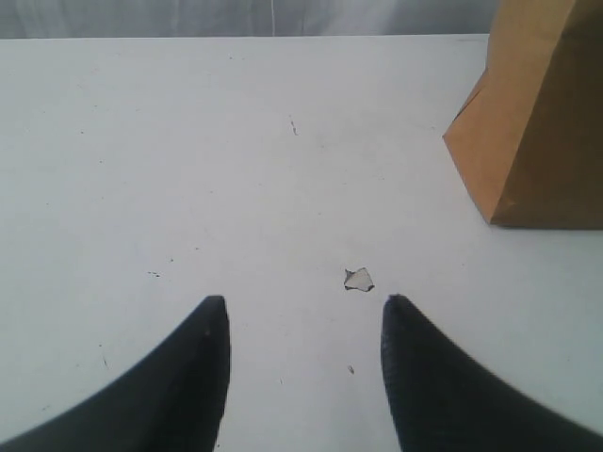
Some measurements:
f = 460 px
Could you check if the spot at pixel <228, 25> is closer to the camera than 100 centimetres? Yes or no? yes
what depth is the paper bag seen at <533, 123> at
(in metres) It's about 0.344 metres away.
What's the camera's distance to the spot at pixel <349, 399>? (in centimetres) 26.7 centimetres or so.
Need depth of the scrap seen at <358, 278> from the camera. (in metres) Roughly 0.343 metres from the viewpoint.
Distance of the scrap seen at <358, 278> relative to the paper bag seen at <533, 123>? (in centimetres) Estimated: 17.2 centimetres.
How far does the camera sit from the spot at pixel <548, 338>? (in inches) 12.2 inches or so.
